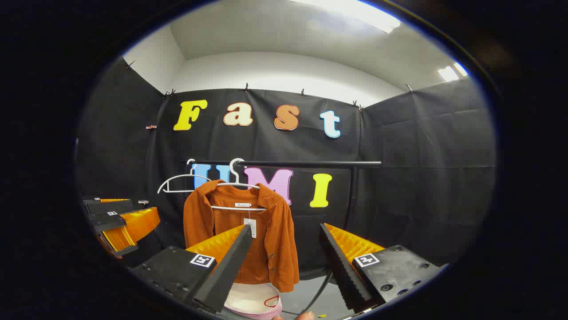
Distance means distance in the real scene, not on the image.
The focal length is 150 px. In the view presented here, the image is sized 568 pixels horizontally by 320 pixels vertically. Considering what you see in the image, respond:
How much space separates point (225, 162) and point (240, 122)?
2.097 ft

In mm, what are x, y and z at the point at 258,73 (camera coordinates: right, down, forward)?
(-336, -1309, 1458)

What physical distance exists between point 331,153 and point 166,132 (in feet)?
4.630

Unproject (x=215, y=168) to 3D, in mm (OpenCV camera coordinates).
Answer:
(-504, 42, 940)

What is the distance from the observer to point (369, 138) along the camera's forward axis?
112.8cm

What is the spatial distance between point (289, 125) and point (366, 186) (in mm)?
872

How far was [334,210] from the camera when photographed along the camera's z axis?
1080 mm

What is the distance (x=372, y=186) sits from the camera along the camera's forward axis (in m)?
1.012

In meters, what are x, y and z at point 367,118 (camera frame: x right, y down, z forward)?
(0.818, -0.509, 1.179)

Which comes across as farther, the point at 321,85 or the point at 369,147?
the point at 321,85

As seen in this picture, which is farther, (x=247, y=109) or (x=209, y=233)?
(x=247, y=109)

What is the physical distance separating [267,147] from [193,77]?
1.523 metres

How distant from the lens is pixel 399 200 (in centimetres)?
74.7

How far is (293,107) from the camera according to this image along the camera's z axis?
43.66 inches

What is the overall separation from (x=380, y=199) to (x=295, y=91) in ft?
4.293

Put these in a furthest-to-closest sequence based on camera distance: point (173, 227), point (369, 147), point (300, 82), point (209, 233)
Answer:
point (300, 82), point (369, 147), point (173, 227), point (209, 233)

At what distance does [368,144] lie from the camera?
112.5 centimetres

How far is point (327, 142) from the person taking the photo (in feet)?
3.700

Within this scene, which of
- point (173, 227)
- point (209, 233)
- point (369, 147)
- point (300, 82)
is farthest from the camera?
point (300, 82)

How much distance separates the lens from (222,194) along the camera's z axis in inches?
18.28

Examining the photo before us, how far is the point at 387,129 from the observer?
94.8cm

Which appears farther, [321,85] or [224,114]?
[321,85]

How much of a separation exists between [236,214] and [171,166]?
32.36 inches
